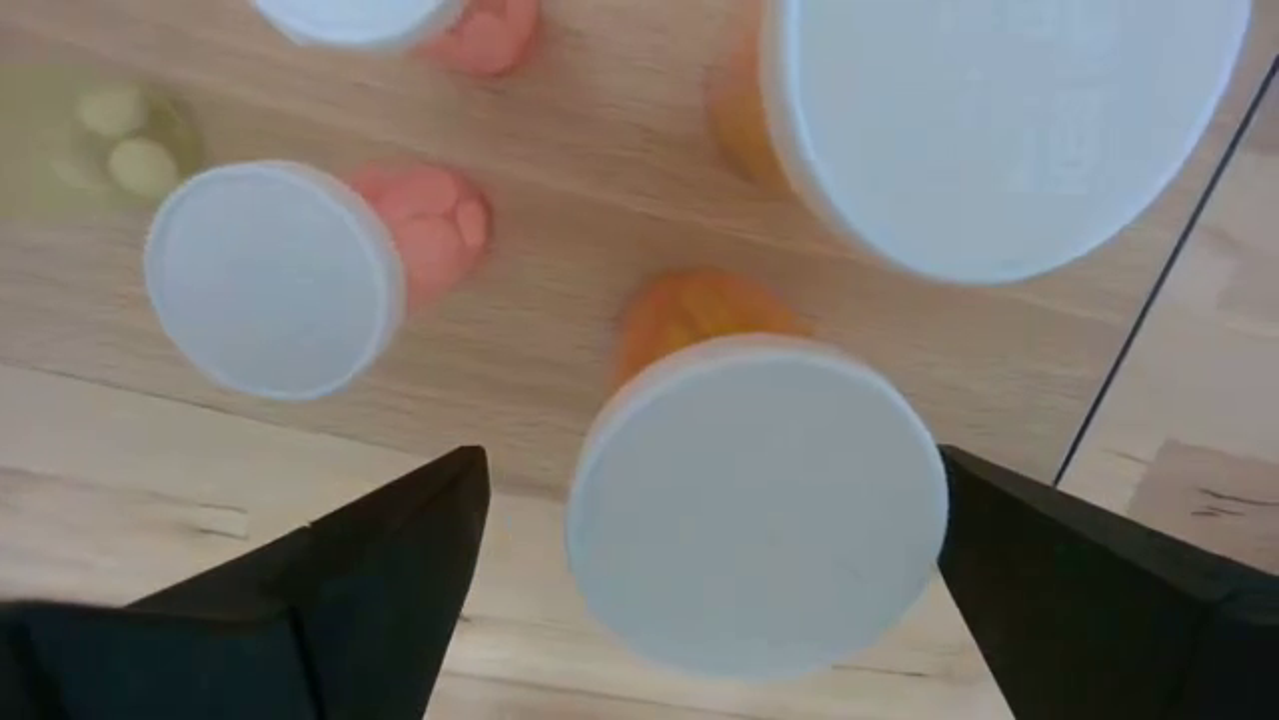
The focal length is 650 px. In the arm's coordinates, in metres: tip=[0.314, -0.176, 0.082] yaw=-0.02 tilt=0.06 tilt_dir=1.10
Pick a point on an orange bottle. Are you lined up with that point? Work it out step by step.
Orange bottle: at (758, 525)
Where the gripper would land: (708, 473)
Gap right in the picture ≈ 0.004 m
Gap up in the picture ≈ 0.004 m
Picture right, in the arm's axes = (cos(yaw), sin(yaw)) = (cos(-0.02), sin(-0.02)) = (1.000, -0.020)
Picture up, in the arm's axes = (-sin(yaw), cos(yaw)) = (0.020, 1.000)
Move = gap right × picture right + gap up × picture up = 0.004 × (1.000, -0.020) + 0.004 × (0.020, 1.000) = (0.004, 0.004) m
Goal = tip + move = (0.314, -0.176) + (0.004, 0.004) = (0.318, -0.172) m
Length of the move = √(0.004² + 0.004²) = 0.006 m
Lined up (within 0.02 m)? 0.006 < 0.02, so yes
